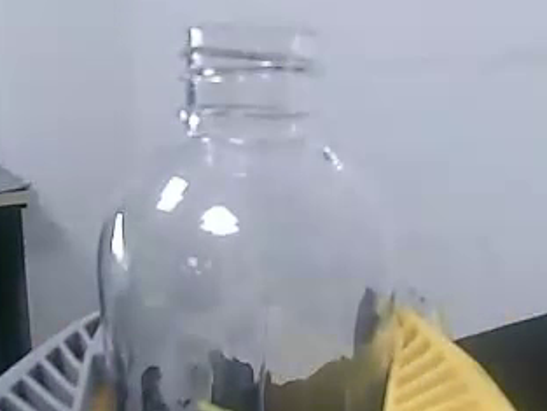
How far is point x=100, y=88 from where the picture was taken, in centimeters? 147.0 centimeters
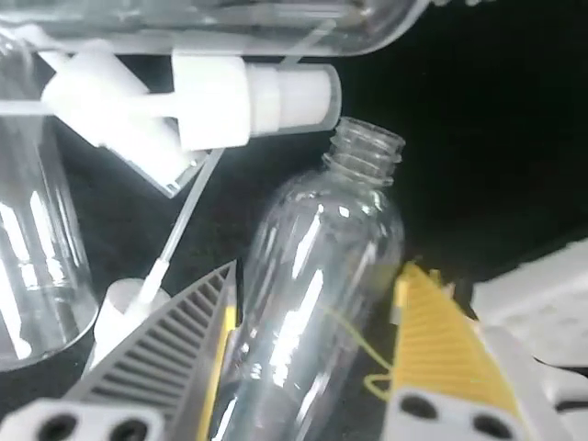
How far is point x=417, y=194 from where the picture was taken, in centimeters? 13.8 centimeters
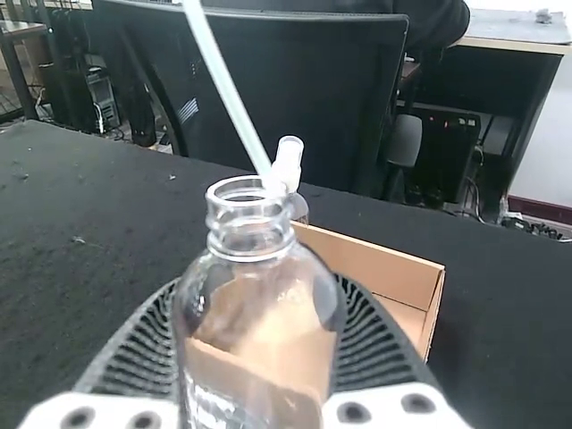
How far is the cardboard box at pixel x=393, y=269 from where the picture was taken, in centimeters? 33.1 centimeters
